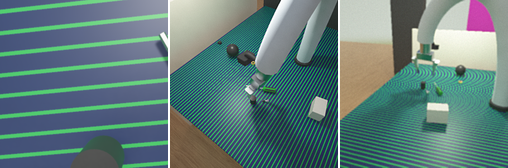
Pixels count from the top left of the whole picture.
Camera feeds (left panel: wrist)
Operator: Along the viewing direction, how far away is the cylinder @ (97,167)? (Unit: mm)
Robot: 160 mm
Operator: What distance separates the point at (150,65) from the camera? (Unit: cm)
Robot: 18.7 cm
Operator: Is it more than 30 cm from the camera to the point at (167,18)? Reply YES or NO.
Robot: NO
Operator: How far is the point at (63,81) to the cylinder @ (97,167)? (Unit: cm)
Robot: 6.2 cm
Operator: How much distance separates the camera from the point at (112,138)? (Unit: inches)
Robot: 7.6 in
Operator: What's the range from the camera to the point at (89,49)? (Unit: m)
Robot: 0.194 m
